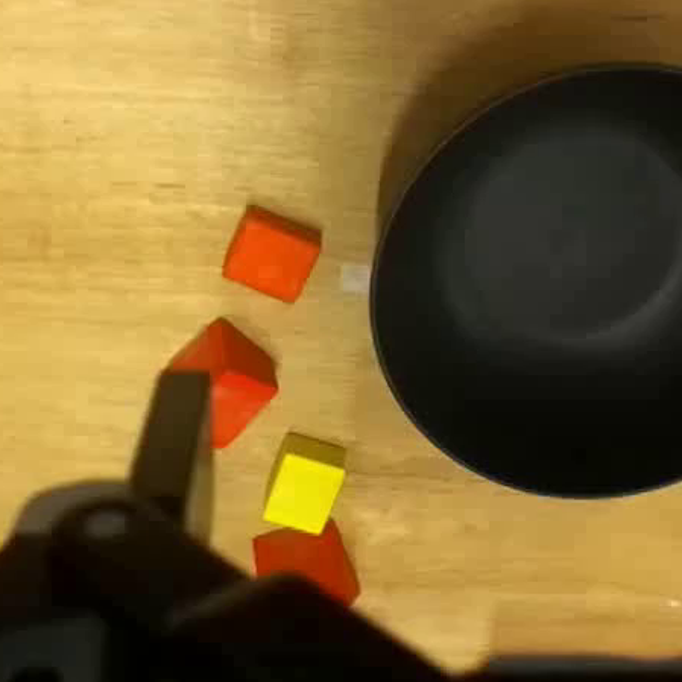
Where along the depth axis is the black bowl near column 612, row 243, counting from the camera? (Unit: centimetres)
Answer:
45.9 centimetres
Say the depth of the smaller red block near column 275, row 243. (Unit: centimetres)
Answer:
44.8 centimetres
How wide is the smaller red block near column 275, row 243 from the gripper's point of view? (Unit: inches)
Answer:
1.3 inches
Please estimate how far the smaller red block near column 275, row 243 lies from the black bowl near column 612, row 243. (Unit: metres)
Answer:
0.139 metres
